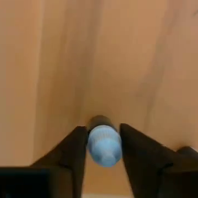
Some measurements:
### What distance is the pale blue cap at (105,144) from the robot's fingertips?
Looks like 1.0 in.

